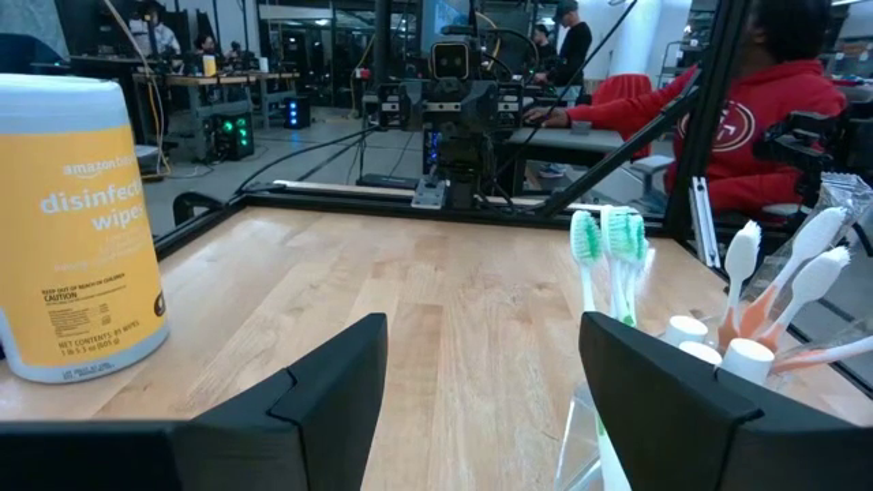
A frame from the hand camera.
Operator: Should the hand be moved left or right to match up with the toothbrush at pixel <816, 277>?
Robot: right
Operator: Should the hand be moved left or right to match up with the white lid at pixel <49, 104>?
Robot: left
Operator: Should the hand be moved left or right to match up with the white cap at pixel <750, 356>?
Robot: right
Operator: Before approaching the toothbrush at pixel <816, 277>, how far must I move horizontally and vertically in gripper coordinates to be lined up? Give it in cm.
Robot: right by 18.3 cm / down by 3.5 cm
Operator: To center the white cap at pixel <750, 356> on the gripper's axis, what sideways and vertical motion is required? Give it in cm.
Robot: right by 16.6 cm / down by 8.7 cm
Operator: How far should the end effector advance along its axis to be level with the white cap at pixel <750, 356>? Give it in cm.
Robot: roughly 11.7 cm
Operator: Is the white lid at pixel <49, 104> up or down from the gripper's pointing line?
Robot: up
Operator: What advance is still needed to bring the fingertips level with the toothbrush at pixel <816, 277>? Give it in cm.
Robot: roughly 11.1 cm
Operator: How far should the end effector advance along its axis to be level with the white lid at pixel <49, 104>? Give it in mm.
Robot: roughly 187 mm
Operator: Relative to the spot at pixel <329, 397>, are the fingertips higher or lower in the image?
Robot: higher
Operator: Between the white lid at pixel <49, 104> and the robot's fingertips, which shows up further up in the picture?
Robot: the white lid at pixel <49, 104>
